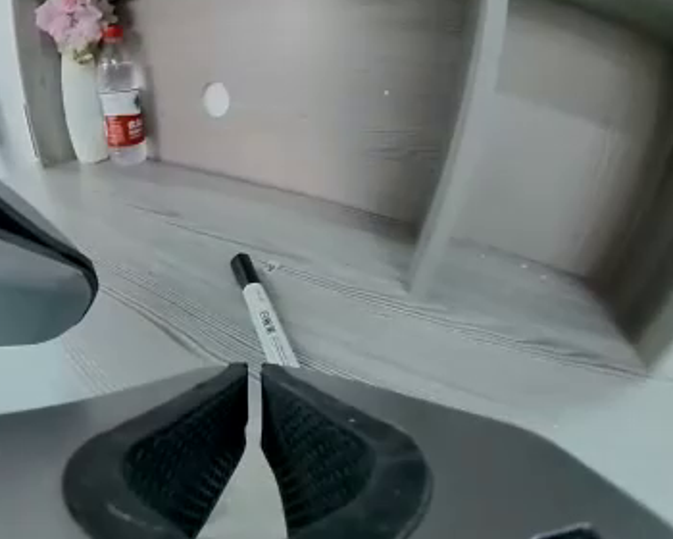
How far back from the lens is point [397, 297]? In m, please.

0.254 metres.

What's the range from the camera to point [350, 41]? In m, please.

0.263 metres.

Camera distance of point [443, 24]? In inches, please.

9.2 inches.

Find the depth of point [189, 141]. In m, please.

0.385 metres.

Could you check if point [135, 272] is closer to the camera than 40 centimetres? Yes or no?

Yes.

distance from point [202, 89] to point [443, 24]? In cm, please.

31.9 centimetres.

